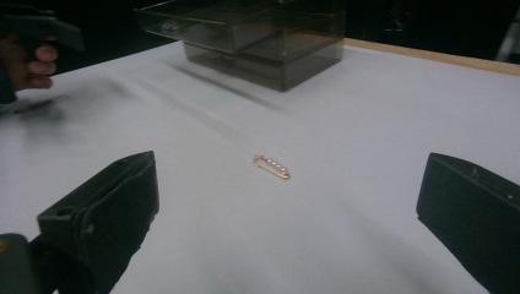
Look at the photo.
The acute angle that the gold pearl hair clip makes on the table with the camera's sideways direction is 44°.
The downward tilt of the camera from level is 37°.
